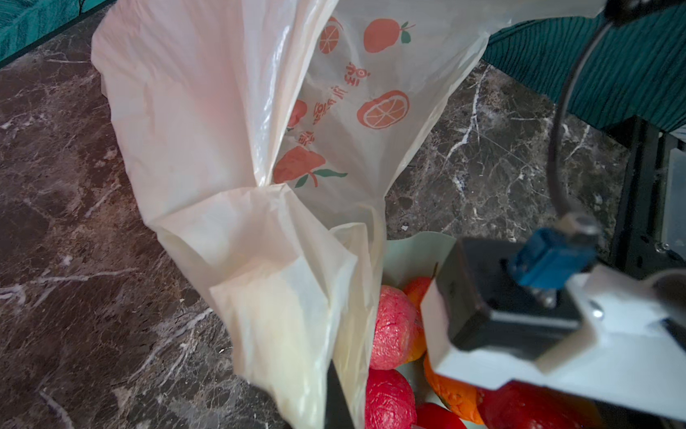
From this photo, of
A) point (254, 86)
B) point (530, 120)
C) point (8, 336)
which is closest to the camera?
point (254, 86)

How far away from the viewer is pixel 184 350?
228 mm

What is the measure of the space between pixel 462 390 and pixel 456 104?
1.112 ft

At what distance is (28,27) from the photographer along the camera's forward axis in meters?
0.31

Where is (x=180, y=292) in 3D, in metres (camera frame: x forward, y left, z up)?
(0.242, 0.152, -0.068)

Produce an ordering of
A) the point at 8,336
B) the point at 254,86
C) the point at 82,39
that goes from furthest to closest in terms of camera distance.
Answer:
the point at 82,39 > the point at 8,336 > the point at 254,86

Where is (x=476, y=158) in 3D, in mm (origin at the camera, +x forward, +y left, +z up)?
(380, -172, 68)

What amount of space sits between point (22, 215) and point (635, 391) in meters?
0.42

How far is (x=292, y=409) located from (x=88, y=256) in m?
0.28

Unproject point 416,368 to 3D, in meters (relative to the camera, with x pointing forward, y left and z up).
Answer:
(0.256, -0.065, -0.130)

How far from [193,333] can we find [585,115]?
26.21 inches

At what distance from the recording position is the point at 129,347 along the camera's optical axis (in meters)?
0.22

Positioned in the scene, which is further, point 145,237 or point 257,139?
point 145,237

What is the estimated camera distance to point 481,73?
17.47 inches

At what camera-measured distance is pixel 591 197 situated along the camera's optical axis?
1.310ft

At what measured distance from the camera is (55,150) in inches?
10.22

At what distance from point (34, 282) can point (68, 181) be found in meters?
0.09

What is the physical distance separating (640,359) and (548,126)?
0.43 metres

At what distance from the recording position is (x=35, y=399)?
193 millimetres

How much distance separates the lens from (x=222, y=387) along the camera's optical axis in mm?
225

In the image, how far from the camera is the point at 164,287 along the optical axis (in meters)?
0.24

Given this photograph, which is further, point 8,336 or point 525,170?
point 525,170
